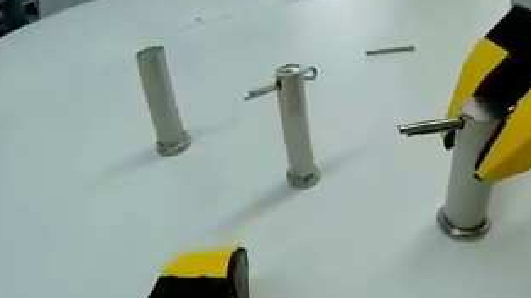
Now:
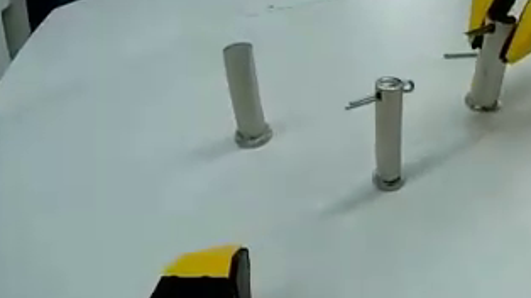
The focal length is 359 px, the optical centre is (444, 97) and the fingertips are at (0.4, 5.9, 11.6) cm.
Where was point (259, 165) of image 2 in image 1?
[178, 171]
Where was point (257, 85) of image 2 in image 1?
[171, 87]
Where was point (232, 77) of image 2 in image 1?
[147, 82]
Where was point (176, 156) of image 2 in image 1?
[103, 170]
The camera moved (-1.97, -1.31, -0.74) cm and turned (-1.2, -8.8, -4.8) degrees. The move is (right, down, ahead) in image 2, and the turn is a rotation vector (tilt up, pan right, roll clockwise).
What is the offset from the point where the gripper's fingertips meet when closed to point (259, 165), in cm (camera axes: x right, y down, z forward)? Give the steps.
Match in image 1: (178, 171)
Lens distortion: too large to triangulate
Depth by eye ≈ 19.6 cm
Right of the camera ≈ -11.4 cm
Down from the camera ≈ 4.1 cm
From the fingertips = (right, down, depth) - fingertips = (-11.4, 4.1, 19.6) - (0.4, 5.9, 11.6) = (-11.8, -1.8, 8.0) cm
Would closing now pinch that exact spot? no
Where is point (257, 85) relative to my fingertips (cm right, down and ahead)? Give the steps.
Match in image 1: (171, 87)
Lens distortion: too large to triangulate
Depth by eye ≈ 20.2 cm
Right of the camera ≈ -11.7 cm
Down from the camera ≈ -0.7 cm
From the fingertips = (right, down, depth) - fingertips = (-11.7, -0.7, 20.2) - (0.4, 5.9, 11.6) = (-12.1, -6.6, 8.6) cm
Would closing now pinch that exact spot? no
